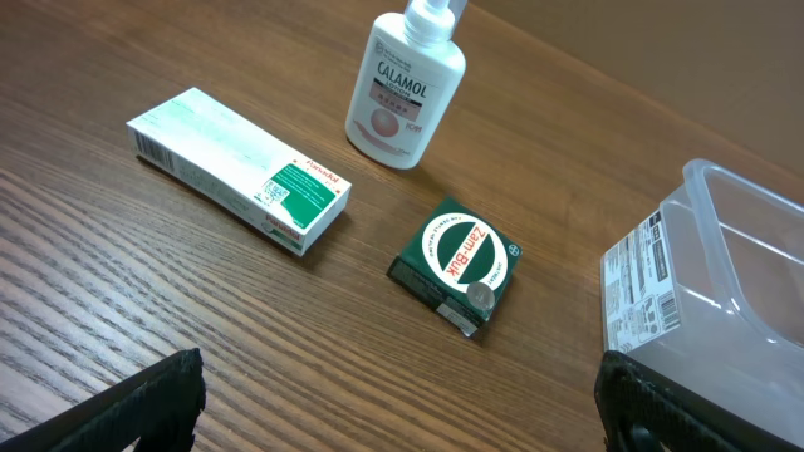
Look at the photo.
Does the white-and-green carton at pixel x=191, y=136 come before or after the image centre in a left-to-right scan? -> before
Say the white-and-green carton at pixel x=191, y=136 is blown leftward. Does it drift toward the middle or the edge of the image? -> the edge
